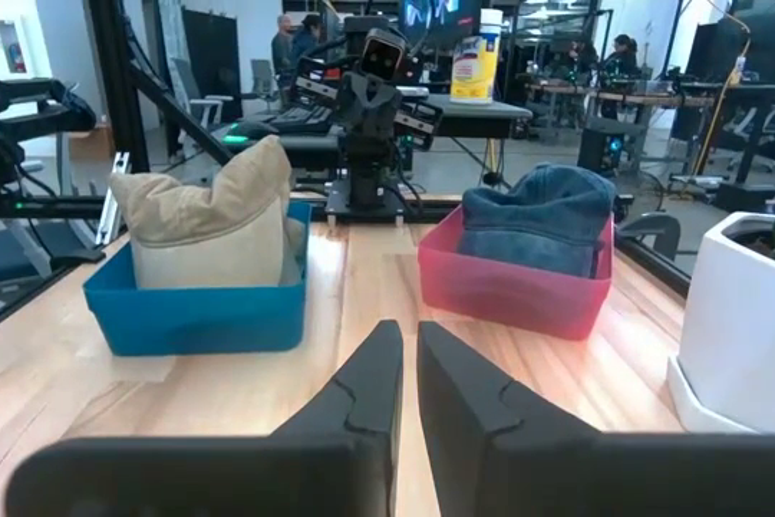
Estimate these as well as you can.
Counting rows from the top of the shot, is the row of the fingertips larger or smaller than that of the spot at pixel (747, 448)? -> The row number is smaller for the fingertips.
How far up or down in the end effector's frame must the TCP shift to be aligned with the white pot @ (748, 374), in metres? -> Go 0.111 metres down.
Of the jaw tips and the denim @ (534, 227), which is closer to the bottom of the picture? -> The jaw tips are closer to the bottom edge than the denim @ (534, 227).
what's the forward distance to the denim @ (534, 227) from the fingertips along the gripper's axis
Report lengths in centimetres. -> 38.4 centimetres or so.
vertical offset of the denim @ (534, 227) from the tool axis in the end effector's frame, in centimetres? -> The gripper should go 8.5 centimetres down.
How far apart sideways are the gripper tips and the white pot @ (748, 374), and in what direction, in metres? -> About 0.228 metres to the right, I think.
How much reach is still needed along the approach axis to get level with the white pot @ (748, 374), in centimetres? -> The white pot @ (748, 374): 15.0 centimetres.
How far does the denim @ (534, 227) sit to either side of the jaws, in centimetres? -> My estimate is 16.9 centimetres to the right.
